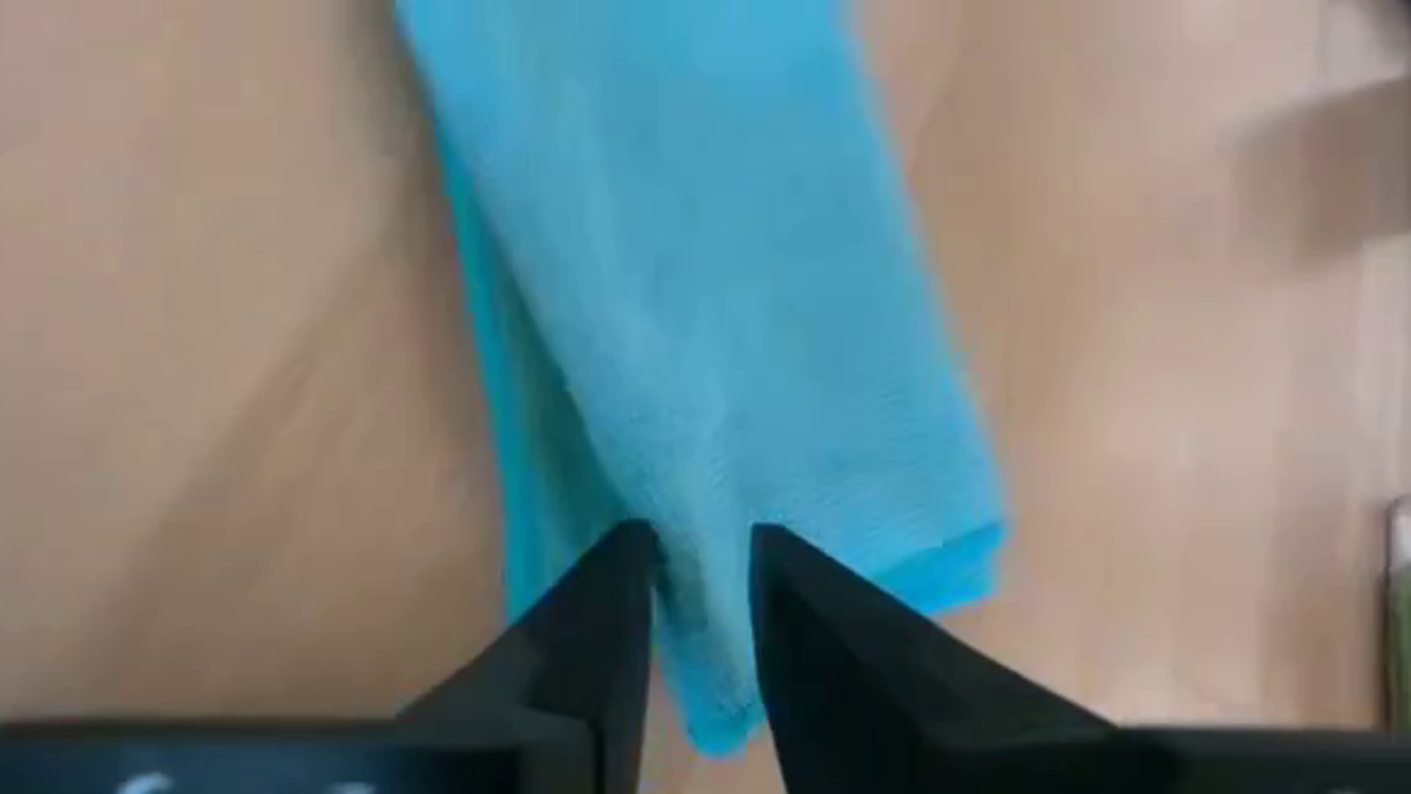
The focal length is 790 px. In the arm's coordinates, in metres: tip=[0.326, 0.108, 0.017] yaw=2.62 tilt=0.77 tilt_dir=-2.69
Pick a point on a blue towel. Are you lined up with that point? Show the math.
Blue towel: pixel (723, 382)
Spot straight below the gripper: (594, 590)
Error right in the image: about 0.024 m
Error up in the image: about 0.040 m
Image right, in the arm's axes = (cos(yaw), sin(yaw)) = (cos(2.62), sin(2.62)) = (-0.867, 0.498)
Image up, in the arm's axes = (-sin(yaw), cos(yaw)) = (-0.498, -0.867)
Move = error right * image right + error up * image up = 0.024 * (-0.867, 0.498) + 0.040 * (-0.498, -0.867) = (-0.041, -0.023) m
New position = tip + move = (0.326, 0.108) + (-0.041, -0.023) = (0.285, 0.085) m
Distance to move = sqrt((-0.041)^2 + (-0.023)^2) = 0.047 m
Lined up (within 0.02 m)? 0.047 >= 0.02, so no
